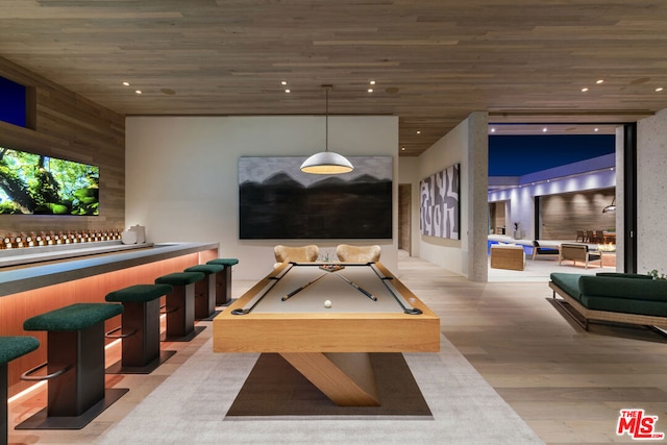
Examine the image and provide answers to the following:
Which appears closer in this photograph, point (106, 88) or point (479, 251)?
point (106, 88)

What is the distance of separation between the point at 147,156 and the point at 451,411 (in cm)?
650

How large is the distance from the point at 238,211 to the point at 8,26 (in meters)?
3.75

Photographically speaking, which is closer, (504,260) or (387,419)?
(387,419)

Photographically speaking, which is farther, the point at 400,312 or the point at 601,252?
the point at 601,252

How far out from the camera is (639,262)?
646 cm

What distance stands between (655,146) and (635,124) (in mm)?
623

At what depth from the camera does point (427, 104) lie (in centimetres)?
580

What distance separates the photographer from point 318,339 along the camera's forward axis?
5.42ft

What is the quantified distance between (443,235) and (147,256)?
6400 millimetres

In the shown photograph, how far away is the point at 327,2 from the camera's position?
10.2 feet

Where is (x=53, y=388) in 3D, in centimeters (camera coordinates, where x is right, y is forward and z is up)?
(-176, 207, -104)

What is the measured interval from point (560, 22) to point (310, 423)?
4.31 metres

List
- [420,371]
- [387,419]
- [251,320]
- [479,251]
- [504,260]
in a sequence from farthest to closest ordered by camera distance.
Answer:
1. [504,260]
2. [479,251]
3. [420,371]
4. [387,419]
5. [251,320]

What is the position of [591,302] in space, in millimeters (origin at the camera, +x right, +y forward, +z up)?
(2827, 3621, -879)

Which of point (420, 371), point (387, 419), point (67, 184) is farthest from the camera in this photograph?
point (67, 184)

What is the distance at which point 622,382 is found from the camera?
2.53m

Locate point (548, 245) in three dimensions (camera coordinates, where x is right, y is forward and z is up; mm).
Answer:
(6320, 9703, -673)

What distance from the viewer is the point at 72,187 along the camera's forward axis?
4.83 m

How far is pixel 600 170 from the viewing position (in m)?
10.2

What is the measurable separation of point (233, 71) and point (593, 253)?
9.64 metres

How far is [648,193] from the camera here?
6.30 metres

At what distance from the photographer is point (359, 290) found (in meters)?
2.46
